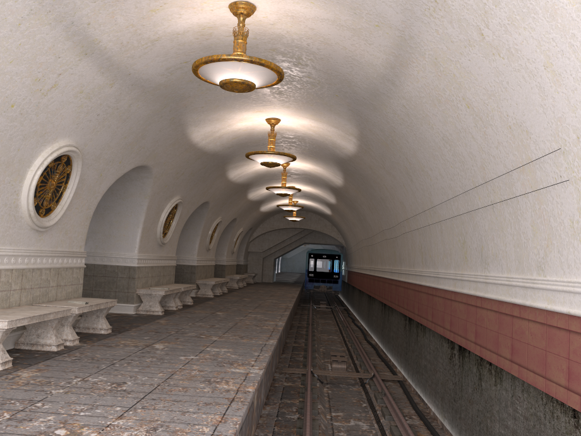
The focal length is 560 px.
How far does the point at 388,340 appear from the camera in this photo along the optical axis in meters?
14.6

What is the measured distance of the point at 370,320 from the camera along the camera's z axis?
19.0 meters

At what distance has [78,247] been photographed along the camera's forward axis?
8617mm

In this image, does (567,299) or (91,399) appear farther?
(91,399)

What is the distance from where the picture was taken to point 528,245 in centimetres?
509

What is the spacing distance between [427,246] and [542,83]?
18.5ft

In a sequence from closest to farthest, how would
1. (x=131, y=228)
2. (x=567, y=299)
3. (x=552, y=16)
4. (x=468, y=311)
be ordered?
(x=552, y=16)
(x=567, y=299)
(x=468, y=311)
(x=131, y=228)

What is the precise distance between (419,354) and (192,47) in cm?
677

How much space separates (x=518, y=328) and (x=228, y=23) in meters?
4.58

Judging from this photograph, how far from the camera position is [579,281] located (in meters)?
4.10

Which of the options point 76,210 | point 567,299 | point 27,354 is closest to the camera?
point 567,299

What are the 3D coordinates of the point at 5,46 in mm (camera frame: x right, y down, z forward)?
(-2623, -1581, 5109)

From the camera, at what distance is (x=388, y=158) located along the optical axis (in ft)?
31.8

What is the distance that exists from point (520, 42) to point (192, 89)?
552cm

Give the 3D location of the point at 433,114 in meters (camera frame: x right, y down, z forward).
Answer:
(1.63, -1.19, 6.43)

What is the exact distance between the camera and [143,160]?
32.4 ft

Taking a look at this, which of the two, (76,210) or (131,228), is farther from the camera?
(131,228)

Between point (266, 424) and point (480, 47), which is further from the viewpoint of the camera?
point (266, 424)

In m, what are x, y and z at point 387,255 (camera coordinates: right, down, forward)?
(2.50, 0.97, 14.52)

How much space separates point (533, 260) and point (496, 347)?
134 centimetres

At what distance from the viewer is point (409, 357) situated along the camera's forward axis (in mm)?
11392

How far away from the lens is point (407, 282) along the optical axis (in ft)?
37.9

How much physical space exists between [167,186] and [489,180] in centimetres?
779
